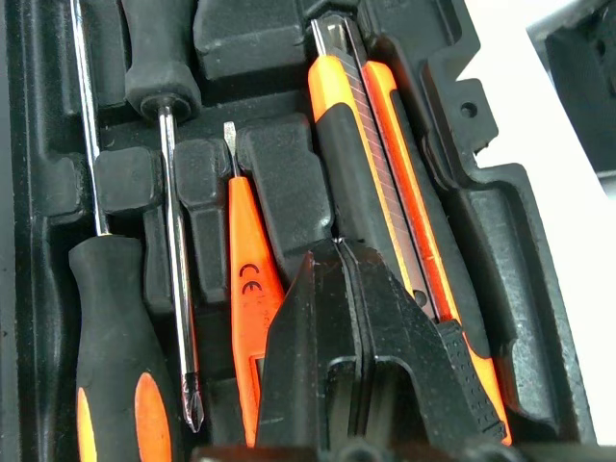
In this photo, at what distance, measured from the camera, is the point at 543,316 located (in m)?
0.098

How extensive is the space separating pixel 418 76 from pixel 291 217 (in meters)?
0.059

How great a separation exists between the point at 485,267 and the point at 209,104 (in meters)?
0.103

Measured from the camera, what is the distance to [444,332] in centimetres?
9.9

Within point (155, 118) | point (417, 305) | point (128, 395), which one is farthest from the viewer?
point (155, 118)

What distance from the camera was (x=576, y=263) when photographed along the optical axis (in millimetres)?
128

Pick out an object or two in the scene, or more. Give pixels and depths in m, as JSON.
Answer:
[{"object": "utility knife", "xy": [372, 144], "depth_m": 0.114}, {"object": "slim orange screwdriver", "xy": [247, 290], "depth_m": 0.102}]

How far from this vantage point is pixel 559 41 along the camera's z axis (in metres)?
0.311

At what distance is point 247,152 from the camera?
0.364 feet

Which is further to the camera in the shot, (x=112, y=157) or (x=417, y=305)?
(x=112, y=157)

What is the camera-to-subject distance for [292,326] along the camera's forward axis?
0.066 metres

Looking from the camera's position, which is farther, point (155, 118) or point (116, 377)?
point (155, 118)

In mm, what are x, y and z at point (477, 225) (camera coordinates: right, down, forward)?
(47, -1, 106)

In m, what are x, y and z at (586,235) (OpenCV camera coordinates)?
(0.096, 0.002, 0.130)

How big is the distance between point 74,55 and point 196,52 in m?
0.043

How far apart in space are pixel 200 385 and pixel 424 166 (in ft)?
0.295

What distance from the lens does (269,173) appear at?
0.108 metres

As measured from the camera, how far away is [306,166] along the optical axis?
0.109 metres
